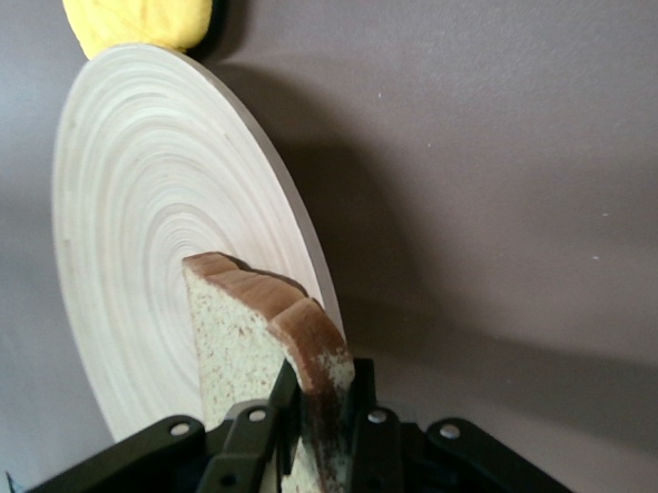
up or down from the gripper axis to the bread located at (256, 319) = Up
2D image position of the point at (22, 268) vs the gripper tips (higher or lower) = Higher
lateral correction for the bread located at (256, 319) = Left
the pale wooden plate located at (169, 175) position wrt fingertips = 0.095 m to the left, then 0.080 m up, then 0.089 m forward
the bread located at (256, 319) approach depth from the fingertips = 0.009 m
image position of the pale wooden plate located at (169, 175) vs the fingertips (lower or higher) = Higher
